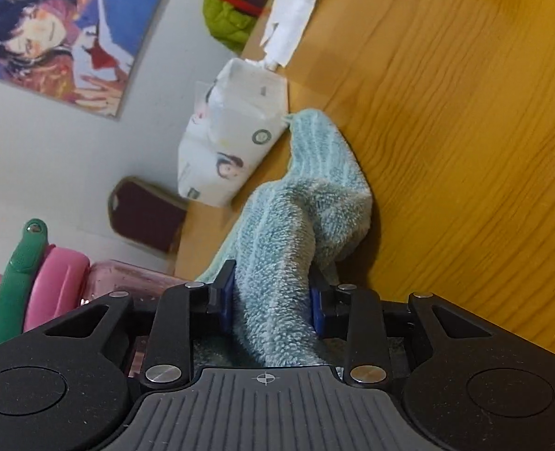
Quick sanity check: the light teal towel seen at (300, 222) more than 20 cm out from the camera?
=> no
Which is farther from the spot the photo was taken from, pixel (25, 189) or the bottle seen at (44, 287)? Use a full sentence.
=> Between pixel (25, 189) and the bottle seen at (44, 287), the object deeper in the scene is pixel (25, 189).
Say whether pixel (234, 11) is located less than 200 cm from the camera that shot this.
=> yes
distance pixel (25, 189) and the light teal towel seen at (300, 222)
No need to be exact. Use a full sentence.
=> Taking depth into account, pixel (25, 189) and the light teal towel seen at (300, 222) are 210 cm apart.
